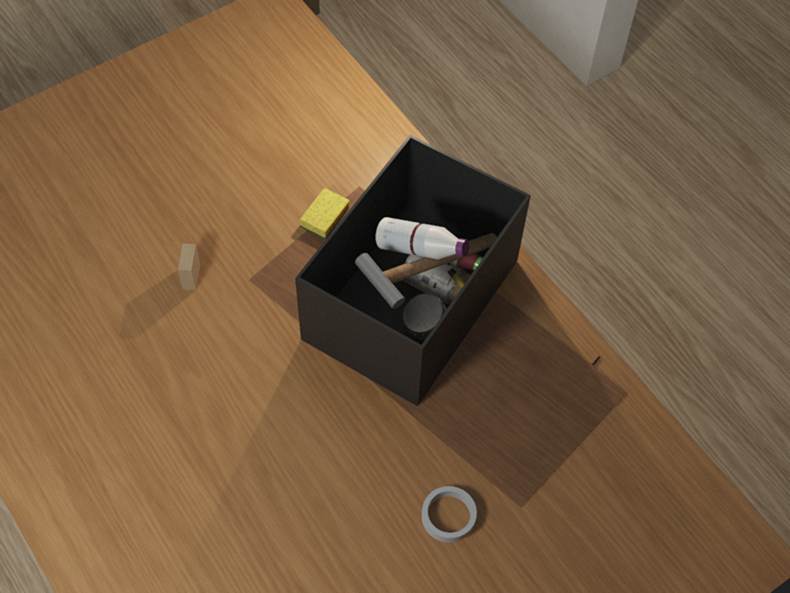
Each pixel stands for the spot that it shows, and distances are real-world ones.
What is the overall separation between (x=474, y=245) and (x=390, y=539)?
0.56 m

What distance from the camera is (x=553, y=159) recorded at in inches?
135.64

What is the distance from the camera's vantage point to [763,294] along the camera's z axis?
3223 millimetres

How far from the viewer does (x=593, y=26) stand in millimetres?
3400

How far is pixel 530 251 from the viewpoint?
327.8 centimetres

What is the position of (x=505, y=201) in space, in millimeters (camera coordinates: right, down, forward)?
(207, -176, 2222)

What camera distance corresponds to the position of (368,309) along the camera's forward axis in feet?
7.52

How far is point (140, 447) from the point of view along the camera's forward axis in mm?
2138

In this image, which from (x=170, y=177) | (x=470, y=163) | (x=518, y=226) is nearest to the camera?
(x=518, y=226)

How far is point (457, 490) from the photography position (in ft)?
6.83

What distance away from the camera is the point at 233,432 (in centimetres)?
215.8

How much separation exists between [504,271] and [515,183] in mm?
1139

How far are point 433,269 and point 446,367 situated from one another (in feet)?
0.61

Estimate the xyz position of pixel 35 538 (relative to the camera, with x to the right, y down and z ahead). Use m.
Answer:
(-0.619, 0.416, 2.046)

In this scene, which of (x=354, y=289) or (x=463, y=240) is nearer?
(x=463, y=240)

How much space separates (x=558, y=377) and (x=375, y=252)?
440 mm

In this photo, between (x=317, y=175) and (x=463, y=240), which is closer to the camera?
(x=463, y=240)
